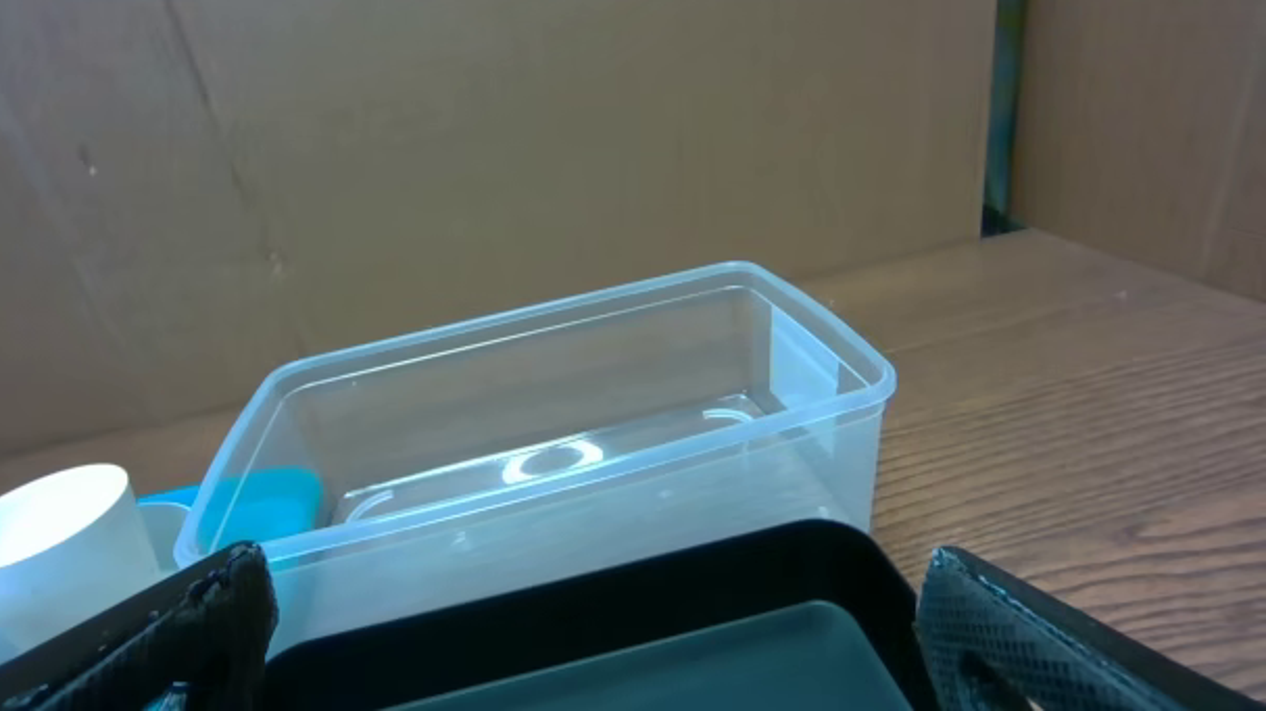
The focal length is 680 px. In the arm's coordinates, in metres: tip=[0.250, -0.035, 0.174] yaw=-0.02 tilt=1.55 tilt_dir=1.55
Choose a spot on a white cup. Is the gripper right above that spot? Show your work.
White cup: pixel (44, 557)
Where the gripper would land: below the picture
Gap right in the picture ≈ -0.259 m
Gap up in the picture ≈ 0.149 m
Picture right, in the arm's axes = (cos(yaw), sin(yaw)) = (cos(-0.02), sin(-0.02)) = (1.000, -0.020)
Picture up, in the arm's axes = (-sin(yaw), cos(yaw)) = (0.020, 1.000)
Move = gap right × picture right + gap up × picture up = -0.259 × (1.000, -0.020) + 0.149 × (0.020, 1.000) = (-0.256, 0.154) m
New position = tip + move = (0.250, -0.035) + (-0.256, 0.154) = (-0.006, 0.119) m
Distance to move = √((-0.256)² + 0.154²) = 0.299 m
Lined up (within 0.02 m)? 0.299 ≥ 0.02, so no
